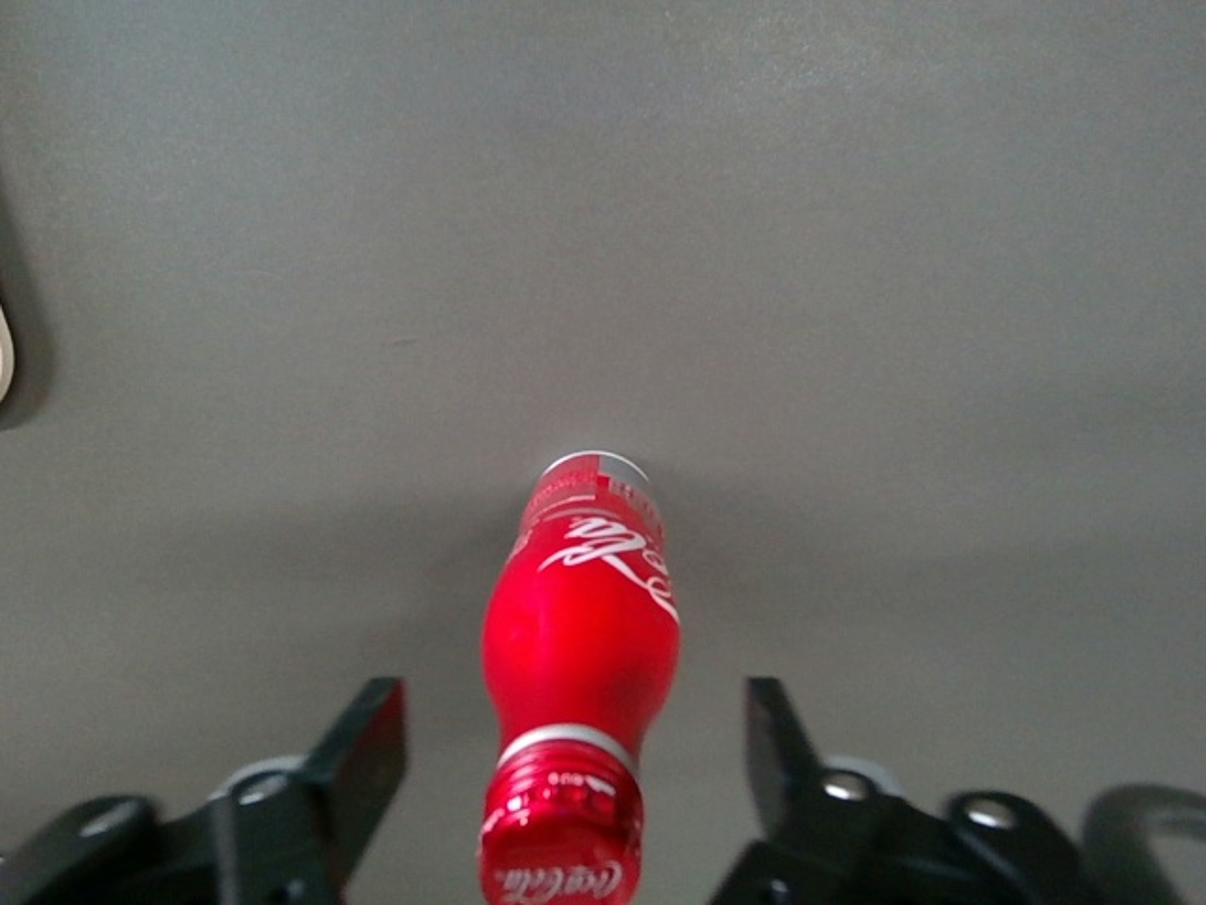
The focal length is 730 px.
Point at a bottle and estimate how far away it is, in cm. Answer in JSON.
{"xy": [579, 636], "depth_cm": 14.1}
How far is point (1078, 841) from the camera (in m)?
0.329
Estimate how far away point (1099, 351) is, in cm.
27.9
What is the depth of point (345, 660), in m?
0.303
